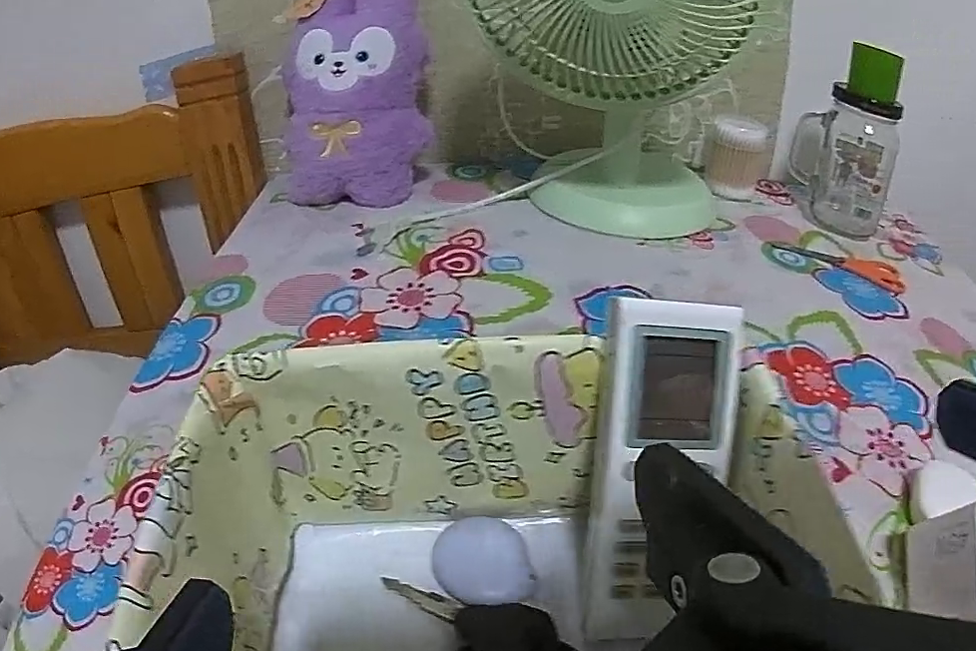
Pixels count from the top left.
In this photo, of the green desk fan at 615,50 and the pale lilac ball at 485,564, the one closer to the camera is the pale lilac ball.
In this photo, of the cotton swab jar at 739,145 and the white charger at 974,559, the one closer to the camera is the white charger.
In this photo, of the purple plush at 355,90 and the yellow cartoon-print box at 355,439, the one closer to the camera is the yellow cartoon-print box.
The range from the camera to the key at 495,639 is 21.2 centimeters.
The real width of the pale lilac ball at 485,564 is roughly 3.9 centimeters.
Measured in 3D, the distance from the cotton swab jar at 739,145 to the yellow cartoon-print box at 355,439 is 49.1 centimeters.
